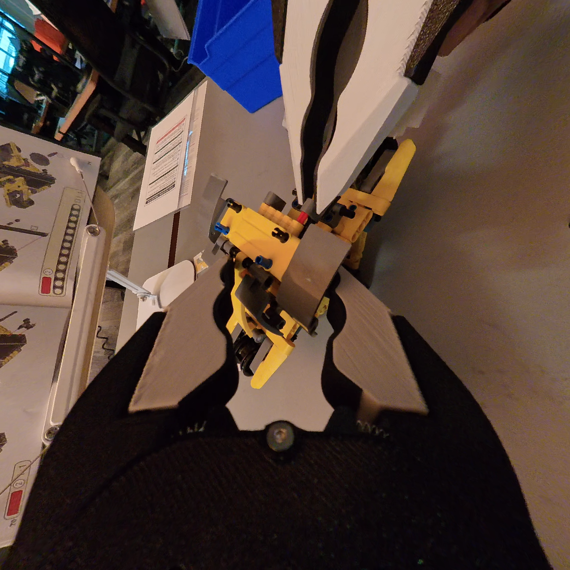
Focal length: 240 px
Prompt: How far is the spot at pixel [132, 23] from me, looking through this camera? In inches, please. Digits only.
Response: 72.0

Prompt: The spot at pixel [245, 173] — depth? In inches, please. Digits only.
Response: 13.9

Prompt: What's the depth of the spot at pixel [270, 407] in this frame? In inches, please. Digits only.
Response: 9.8

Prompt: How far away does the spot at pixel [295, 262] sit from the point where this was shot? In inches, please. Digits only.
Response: 4.3

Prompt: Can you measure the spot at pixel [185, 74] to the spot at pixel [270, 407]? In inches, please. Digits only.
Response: 128.9

